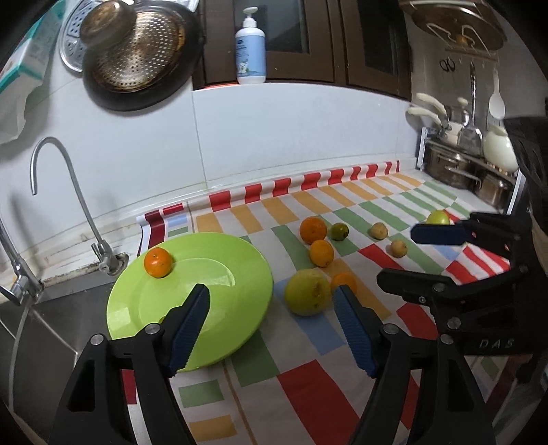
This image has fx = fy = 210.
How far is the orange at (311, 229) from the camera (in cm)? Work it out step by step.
Real span ≈ 4.0 cm
Edges: (300, 235), (325, 224)
Span in pixels = √((325 − 300)² + (235 − 224)²) = 27 px
Distance = focal length × real span / span in pixels = 210 × 4.0 / 27 = 31.1 cm
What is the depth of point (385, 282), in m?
0.12
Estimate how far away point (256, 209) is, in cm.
41.5
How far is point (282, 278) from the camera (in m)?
0.26
